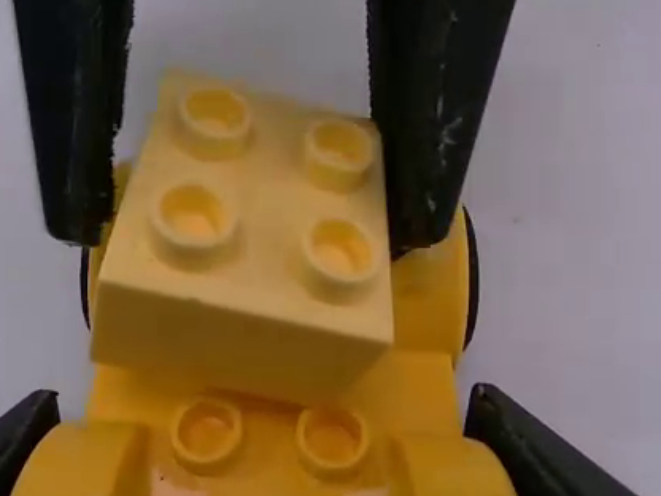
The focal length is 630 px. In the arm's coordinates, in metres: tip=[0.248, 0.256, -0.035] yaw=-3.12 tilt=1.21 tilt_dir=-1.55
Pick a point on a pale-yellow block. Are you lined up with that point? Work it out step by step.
Pale-yellow block: at (259, 205)
Where the gripper would land, going straight down: (265, 423)
Offset right in the picture ≈ -0.001 m
Offset up in the picture ≈ 0.011 m
Picture right, in the arm's axes = (cos(yaw), sin(yaw)) = (cos(-3.12), sin(-3.12)) = (-1.000, -0.022)
Picture up, in the arm's axes = (-sin(yaw), cos(yaw)) = (0.022, -1.000)
Move = offset right * picture right + offset up * picture up = -0.001 * (-1.000, -0.022) + 0.011 * (0.022, -1.000) = (0.001, -0.011) m
Target = tip + move = (0.248, 0.256) + (0.001, -0.011) = (0.249, 0.245) m
Distance to move = sqrt(0.001^2 + (-0.011)^2) = 0.011 m
Lined up (within 0.02 m)? 0.011 < 0.02, so yes
